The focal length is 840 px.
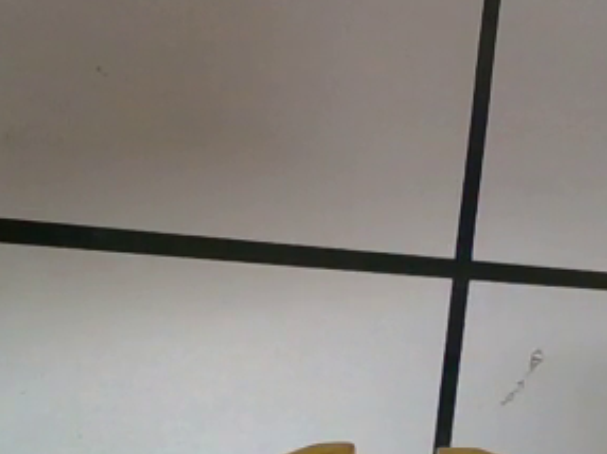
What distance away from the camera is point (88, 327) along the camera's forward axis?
14.6 centimetres

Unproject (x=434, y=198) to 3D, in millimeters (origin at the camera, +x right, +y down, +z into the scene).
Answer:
(26, -6, 165)

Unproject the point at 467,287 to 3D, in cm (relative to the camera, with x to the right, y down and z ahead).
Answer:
(3.3, 1.2, 16.9)

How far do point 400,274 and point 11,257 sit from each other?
70 mm

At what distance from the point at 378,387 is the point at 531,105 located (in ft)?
0.215

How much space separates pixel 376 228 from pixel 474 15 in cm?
4.7

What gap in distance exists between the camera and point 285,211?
0.155m

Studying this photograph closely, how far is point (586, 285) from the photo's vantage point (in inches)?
7.03

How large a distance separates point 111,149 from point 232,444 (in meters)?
0.057

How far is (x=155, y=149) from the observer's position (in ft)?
0.482

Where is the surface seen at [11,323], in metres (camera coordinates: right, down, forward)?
(-0.047, 0.015, 0.142)

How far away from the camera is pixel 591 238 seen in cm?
17.8

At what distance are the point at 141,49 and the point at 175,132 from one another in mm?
15

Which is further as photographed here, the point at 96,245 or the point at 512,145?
the point at 512,145

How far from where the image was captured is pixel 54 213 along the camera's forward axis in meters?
0.142

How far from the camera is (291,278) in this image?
6.17 inches

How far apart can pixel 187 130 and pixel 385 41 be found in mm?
42

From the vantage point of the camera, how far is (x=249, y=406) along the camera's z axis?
15.6 cm

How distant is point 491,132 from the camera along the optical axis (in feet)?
0.552

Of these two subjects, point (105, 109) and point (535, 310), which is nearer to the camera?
point (105, 109)

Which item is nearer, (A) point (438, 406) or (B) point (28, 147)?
(B) point (28, 147)
